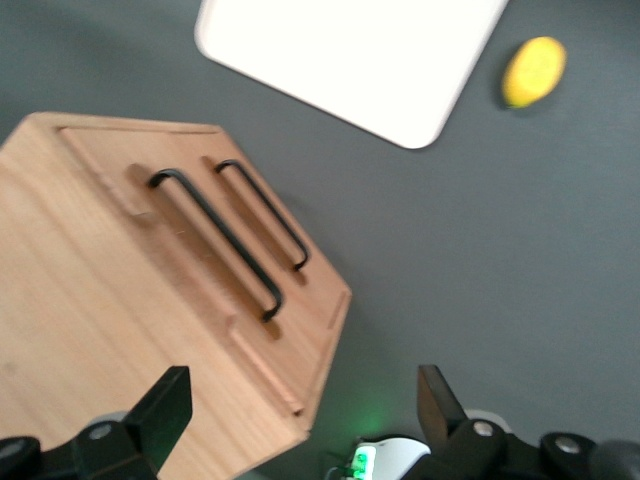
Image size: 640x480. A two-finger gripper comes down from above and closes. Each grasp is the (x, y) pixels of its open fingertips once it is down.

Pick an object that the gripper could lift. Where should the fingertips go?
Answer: [[500, 67], [556, 84]]

